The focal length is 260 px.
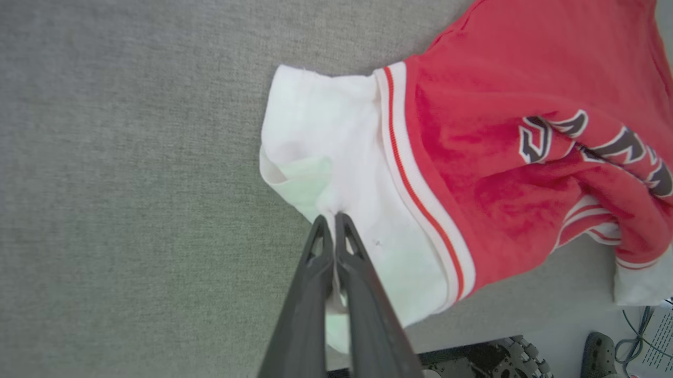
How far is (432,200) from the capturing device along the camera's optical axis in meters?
0.120

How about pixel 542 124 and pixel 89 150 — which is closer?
pixel 89 150

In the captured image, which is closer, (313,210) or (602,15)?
(313,210)

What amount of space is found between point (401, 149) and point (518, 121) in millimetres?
74

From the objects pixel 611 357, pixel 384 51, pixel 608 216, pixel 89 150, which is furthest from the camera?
pixel 611 357

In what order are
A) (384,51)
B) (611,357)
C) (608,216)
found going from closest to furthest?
(384,51)
(608,216)
(611,357)

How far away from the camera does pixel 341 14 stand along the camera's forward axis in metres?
0.133

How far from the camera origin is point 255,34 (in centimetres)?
12.3

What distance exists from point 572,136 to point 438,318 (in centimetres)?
13.7

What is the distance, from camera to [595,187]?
0.162m

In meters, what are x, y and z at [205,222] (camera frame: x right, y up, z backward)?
(-0.061, -0.020, -0.122)

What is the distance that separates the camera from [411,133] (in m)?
0.122

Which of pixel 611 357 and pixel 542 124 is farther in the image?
pixel 611 357

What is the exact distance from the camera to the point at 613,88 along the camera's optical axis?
0.586 ft

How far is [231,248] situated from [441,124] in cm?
12.2

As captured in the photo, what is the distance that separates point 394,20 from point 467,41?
4.5 cm

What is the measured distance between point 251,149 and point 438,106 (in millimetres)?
94

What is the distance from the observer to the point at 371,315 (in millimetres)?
60

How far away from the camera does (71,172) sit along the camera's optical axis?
4.20 inches

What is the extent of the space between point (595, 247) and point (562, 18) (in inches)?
6.78

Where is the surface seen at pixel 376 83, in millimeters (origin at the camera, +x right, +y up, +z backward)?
(20, 47, -124)

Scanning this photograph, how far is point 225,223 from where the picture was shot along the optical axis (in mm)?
124

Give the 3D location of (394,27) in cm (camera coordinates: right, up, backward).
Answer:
(3.2, 8.4, -14.0)
